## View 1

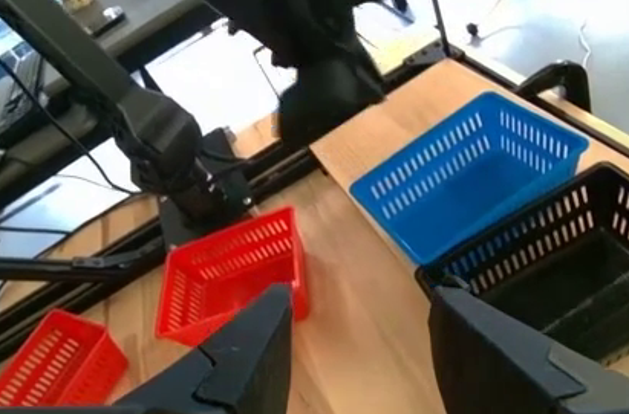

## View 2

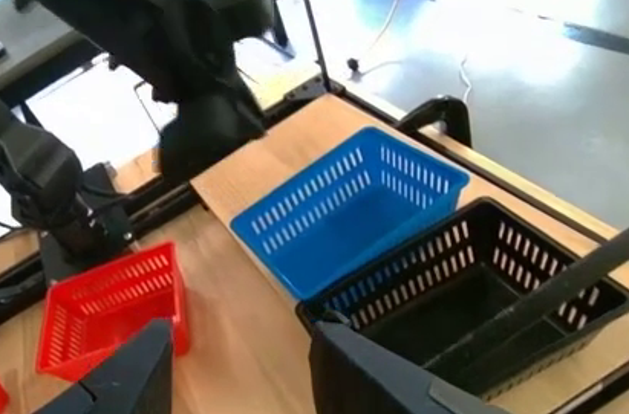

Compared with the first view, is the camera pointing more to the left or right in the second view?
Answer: Right
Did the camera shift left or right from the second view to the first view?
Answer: Left
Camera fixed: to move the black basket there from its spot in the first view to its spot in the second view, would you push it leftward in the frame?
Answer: Yes
